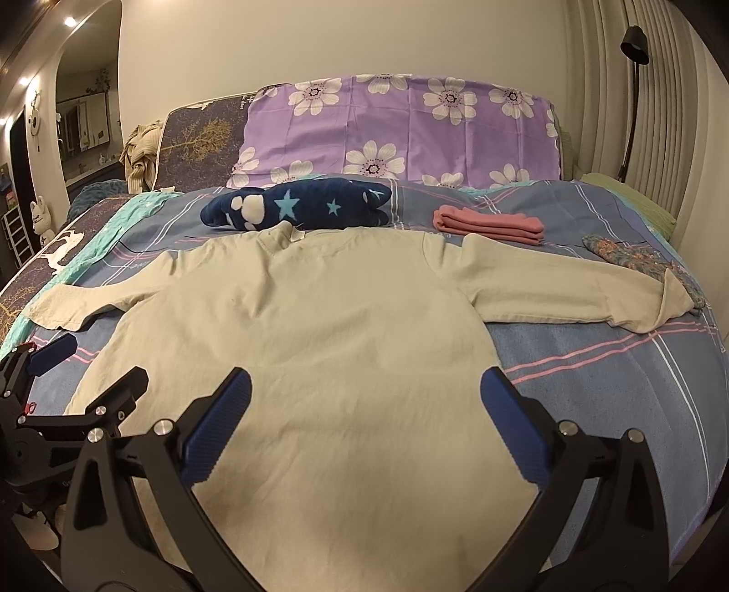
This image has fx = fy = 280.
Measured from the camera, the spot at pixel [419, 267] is 13.6 in away.
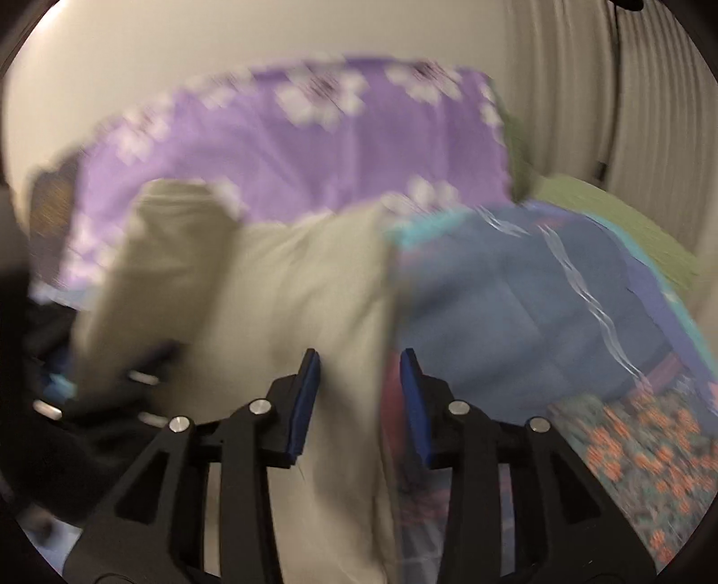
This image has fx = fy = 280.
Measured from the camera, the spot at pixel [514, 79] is 28.8 in away.
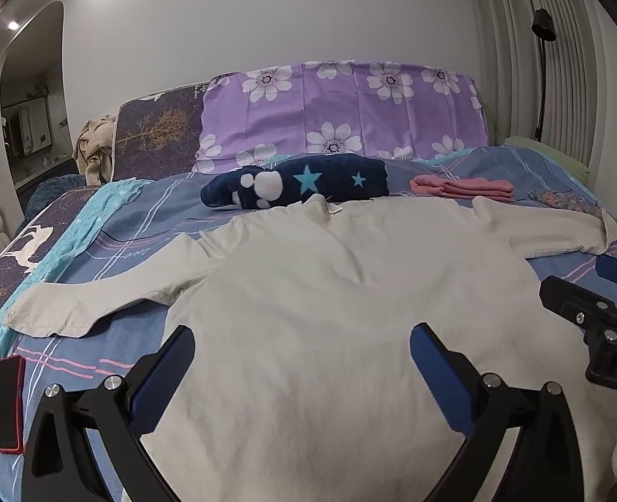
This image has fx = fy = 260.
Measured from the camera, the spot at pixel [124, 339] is 8.9 in away.
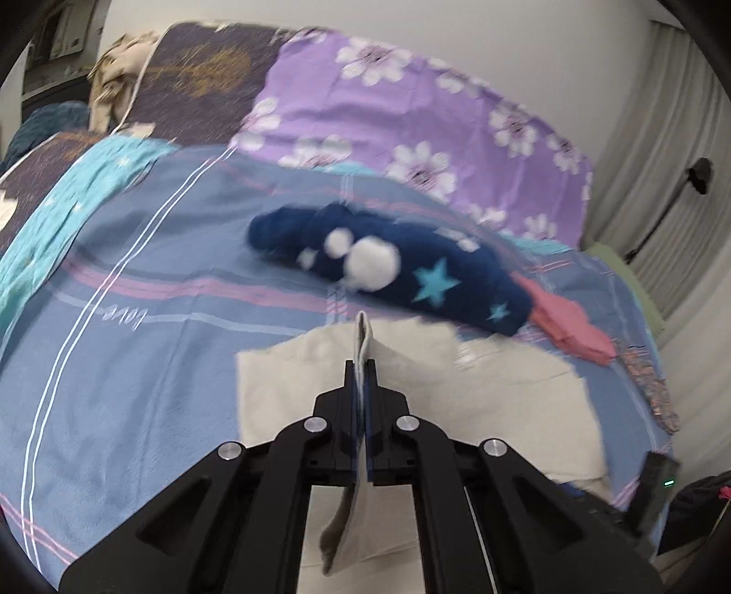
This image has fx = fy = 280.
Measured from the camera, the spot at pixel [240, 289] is 11.6 in away.
